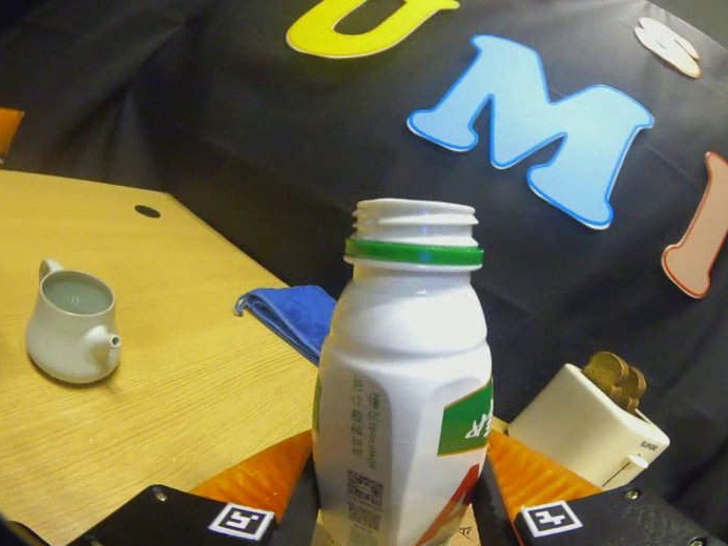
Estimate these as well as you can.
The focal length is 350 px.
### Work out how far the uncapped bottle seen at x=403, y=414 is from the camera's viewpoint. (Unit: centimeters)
The camera is 7.1 centimeters from the uncapped bottle seen at x=403, y=414.

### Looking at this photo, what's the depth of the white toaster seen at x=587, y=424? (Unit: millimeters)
Roughly 255 millimeters from the viewpoint.

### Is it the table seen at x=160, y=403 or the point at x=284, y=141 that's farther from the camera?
The point at x=284, y=141 is the farther one.

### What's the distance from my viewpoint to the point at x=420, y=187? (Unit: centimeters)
It's 46.3 centimeters away.

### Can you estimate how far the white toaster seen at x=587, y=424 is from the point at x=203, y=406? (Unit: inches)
approx 14.7 inches

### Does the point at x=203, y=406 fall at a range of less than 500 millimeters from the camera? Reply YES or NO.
YES

